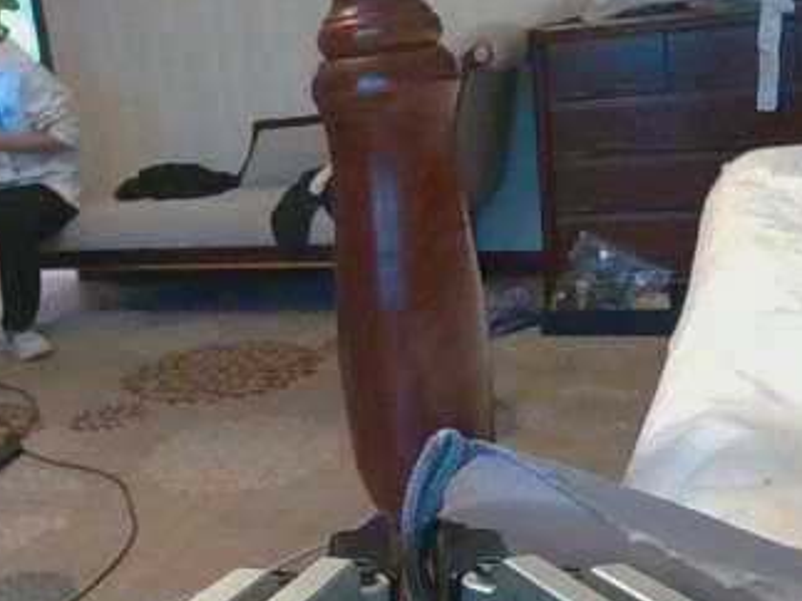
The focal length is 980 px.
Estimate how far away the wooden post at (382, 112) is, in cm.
59.1
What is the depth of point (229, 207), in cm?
330.7
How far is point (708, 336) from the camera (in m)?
0.709
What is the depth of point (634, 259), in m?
3.060
